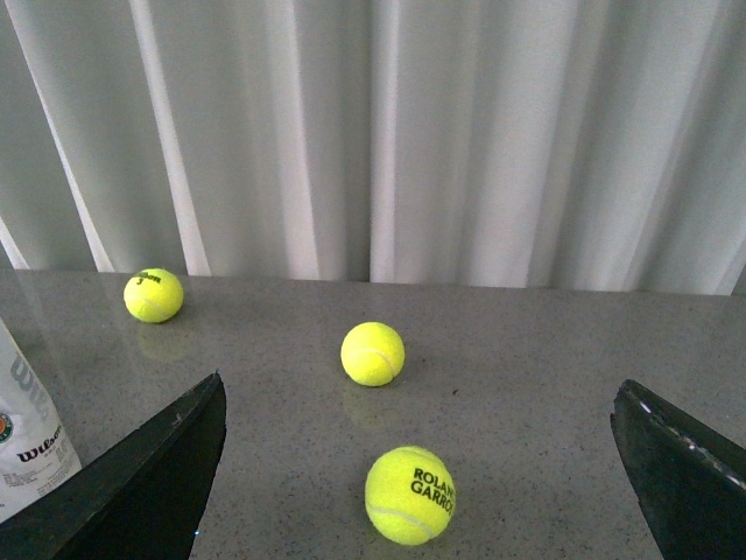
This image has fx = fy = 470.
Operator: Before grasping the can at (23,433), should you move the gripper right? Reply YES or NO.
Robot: NO
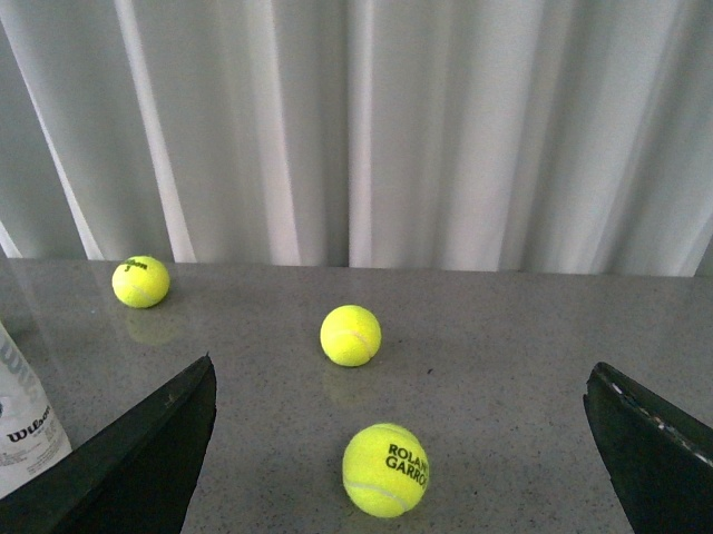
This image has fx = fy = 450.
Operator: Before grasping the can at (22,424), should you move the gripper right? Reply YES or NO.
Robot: NO
